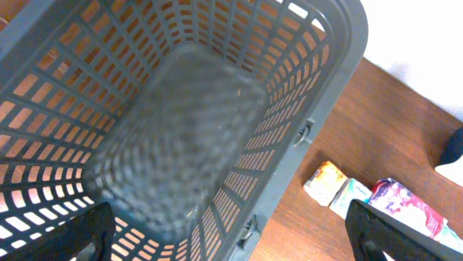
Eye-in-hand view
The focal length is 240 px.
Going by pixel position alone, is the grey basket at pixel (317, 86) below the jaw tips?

No

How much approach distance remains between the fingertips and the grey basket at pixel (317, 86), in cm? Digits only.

17.1

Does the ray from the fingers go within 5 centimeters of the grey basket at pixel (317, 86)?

No

